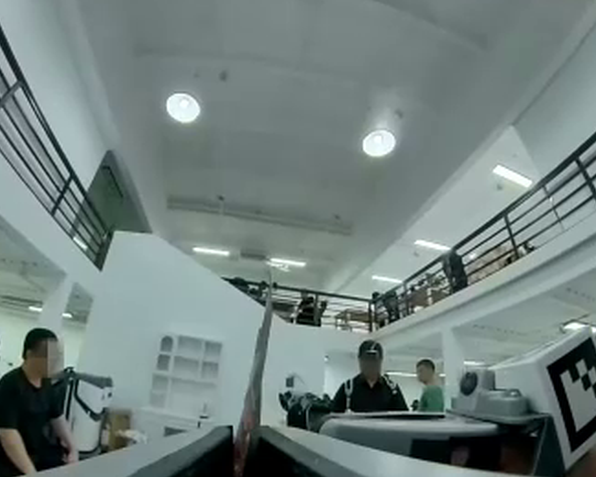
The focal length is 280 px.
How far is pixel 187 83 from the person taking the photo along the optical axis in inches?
194.60

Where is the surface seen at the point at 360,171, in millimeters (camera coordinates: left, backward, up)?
(-1512, -6896, 1625)

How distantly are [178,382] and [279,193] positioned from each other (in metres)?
5.494

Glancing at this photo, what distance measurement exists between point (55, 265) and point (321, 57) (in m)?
5.432

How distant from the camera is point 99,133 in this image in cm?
444.1

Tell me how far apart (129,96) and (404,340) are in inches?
291.69

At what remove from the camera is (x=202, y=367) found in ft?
13.169

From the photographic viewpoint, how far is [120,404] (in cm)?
322.4

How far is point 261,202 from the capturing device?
801.9 centimetres

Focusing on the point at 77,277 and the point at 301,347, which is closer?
the point at 77,277

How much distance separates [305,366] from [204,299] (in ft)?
7.609

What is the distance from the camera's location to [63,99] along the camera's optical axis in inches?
123.98

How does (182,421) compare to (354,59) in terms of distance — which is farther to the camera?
(354,59)

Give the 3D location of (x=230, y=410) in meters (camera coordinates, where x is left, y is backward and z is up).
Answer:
(1.037, -3.874, -2.791)

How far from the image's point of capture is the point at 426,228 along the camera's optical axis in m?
8.313

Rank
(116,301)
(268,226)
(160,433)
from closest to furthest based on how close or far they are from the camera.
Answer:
(160,433) → (116,301) → (268,226)

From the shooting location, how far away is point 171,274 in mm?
4760
